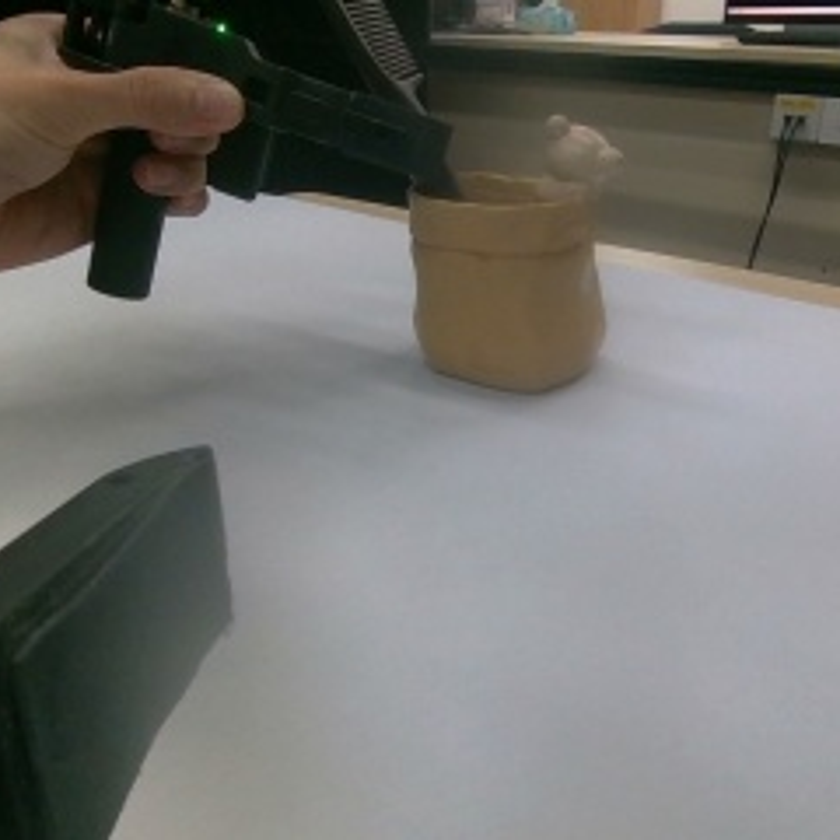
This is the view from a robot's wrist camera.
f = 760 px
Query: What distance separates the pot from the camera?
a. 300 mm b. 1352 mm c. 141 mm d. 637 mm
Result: a. 300 mm
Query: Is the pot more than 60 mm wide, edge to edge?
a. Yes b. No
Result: a. Yes
